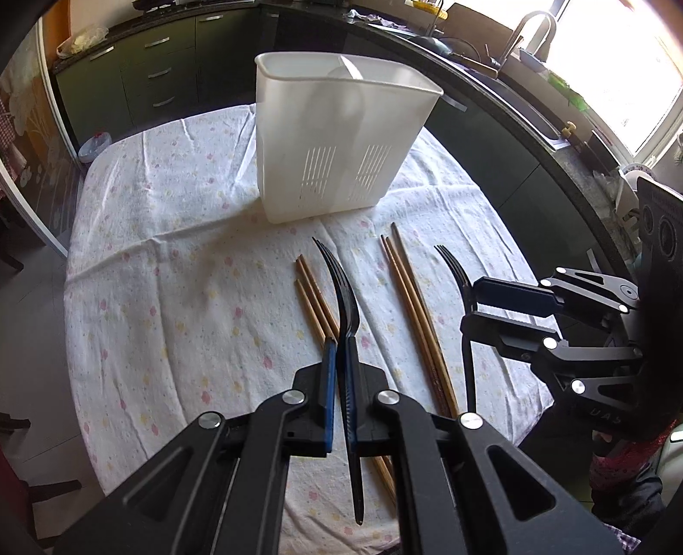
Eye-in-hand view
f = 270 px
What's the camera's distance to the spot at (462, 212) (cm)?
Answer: 34 centimeters.
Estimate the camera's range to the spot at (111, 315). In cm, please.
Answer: 18 centimeters.
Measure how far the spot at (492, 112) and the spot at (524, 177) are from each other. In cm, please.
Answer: 18 centimeters.
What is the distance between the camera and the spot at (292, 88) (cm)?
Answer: 13 centimeters.
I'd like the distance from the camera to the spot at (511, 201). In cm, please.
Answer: 58 centimeters.
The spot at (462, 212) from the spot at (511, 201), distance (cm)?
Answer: 38 centimeters.
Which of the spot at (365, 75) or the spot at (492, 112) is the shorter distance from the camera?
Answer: The spot at (365, 75).
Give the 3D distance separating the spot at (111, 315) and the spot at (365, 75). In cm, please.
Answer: 32 centimeters.
